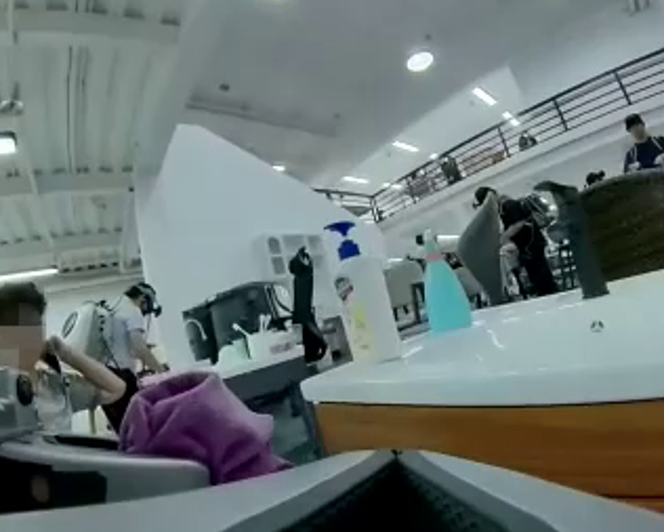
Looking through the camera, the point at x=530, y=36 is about 4.2 m away.
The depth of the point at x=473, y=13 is 4.0 m.
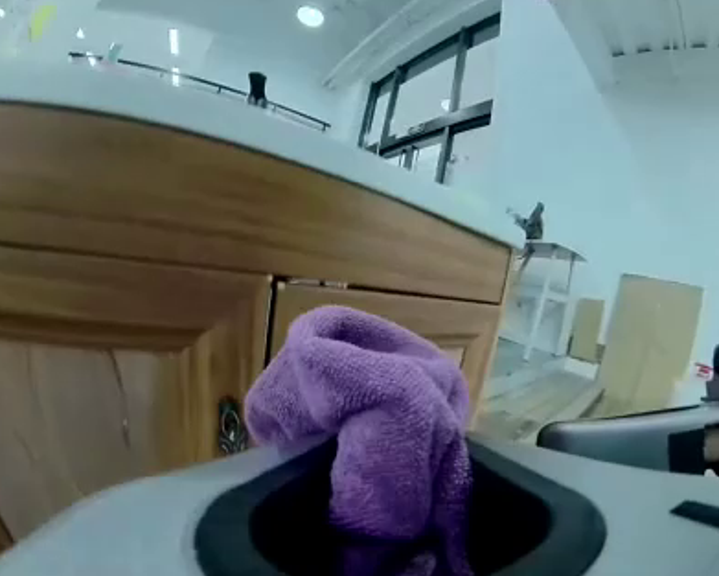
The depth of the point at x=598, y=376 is 1.6 m.
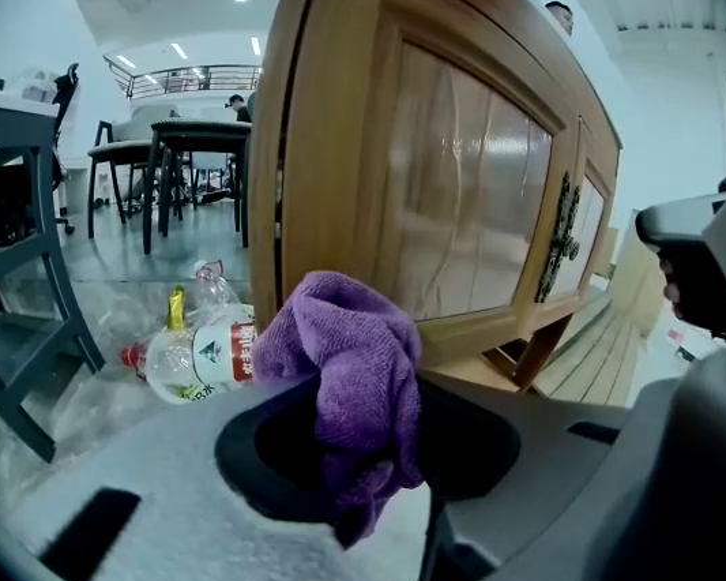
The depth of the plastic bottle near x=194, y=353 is 0.2 m.
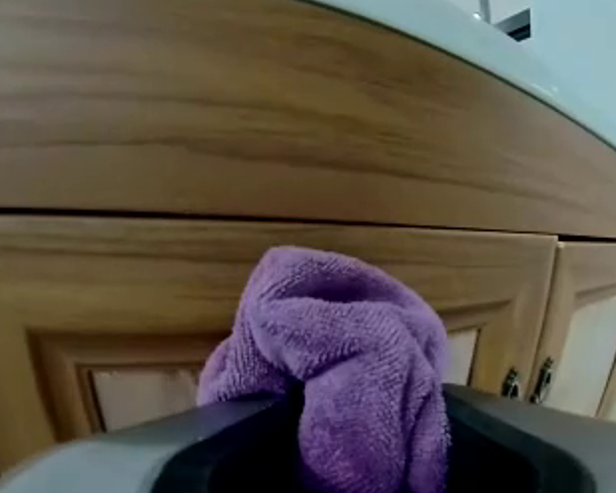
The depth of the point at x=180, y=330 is 0.1 m.
